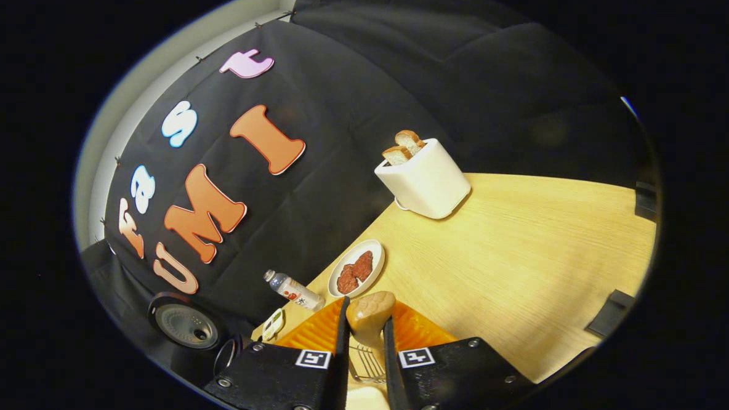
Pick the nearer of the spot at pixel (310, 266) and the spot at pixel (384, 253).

spot at pixel (384, 253)

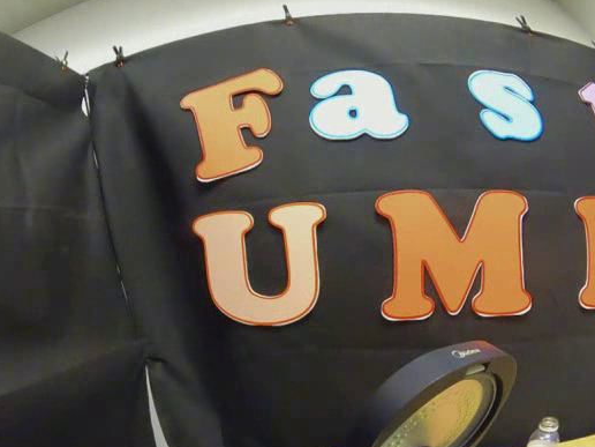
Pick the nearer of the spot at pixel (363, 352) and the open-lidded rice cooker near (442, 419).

open-lidded rice cooker near (442, 419)

